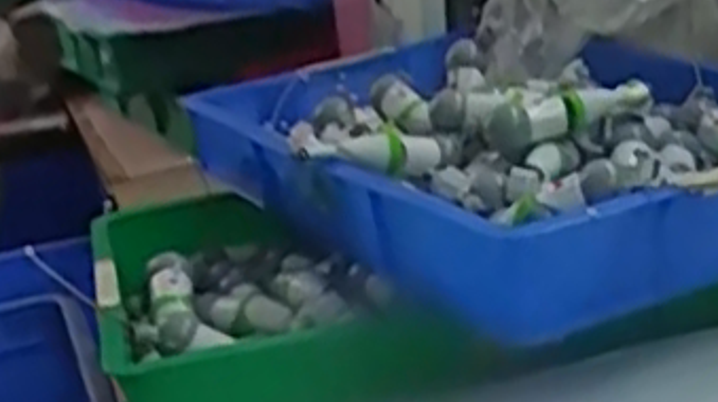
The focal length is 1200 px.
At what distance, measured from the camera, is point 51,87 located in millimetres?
2232

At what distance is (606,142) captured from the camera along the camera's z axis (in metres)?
0.920

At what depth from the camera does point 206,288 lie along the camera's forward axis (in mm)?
977

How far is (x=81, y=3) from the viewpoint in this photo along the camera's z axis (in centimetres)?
197.8

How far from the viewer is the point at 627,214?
73.5cm

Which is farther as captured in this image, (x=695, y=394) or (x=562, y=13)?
(x=562, y=13)

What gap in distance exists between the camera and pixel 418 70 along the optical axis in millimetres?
1310

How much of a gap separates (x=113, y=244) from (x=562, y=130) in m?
0.415

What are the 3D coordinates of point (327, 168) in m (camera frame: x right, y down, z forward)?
(-0.024, -0.025, 0.912)

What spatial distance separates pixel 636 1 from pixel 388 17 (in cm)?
34.8

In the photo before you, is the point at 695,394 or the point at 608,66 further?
the point at 608,66

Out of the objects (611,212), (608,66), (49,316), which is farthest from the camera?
(49,316)

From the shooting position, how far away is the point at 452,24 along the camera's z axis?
135.4cm

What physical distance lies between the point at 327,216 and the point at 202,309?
0.123 meters

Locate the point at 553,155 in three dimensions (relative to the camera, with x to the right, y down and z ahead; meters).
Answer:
(0.148, -0.035, 0.910)

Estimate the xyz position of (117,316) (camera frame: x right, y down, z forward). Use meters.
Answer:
(-0.170, 0.082, 0.861)

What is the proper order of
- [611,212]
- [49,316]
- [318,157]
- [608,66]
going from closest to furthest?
1. [611,212]
2. [318,157]
3. [608,66]
4. [49,316]

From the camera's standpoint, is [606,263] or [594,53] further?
[594,53]

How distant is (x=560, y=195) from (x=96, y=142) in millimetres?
1219

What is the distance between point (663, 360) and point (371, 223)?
0.731 ft

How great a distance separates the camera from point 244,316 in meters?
0.936

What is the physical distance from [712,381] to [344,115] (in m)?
0.398

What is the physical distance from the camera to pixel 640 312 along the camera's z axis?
2.607ft
